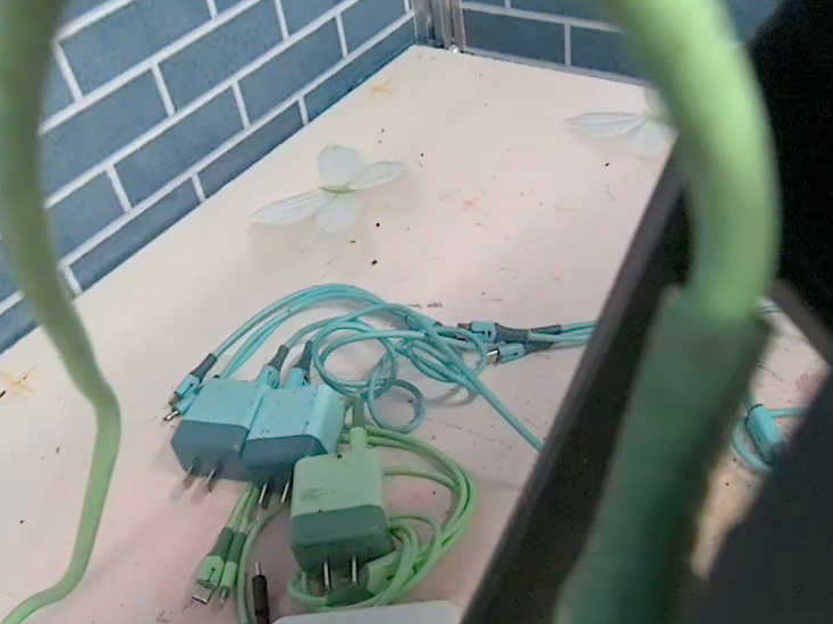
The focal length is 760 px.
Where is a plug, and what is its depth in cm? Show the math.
Position in the image: (223, 406)
Endpoints: (204, 475), (228, 378)
Apparent size = √((228 − 204)² + (475 − 378)²) = 100 px
Actual size ≈ 5.0 cm
Distance from the camera = focal length × actual size / apparent size = 760 × 5.0 / 100 = 38.0 cm
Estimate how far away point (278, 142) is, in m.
0.663
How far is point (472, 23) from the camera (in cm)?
74.8
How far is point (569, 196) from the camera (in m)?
0.515
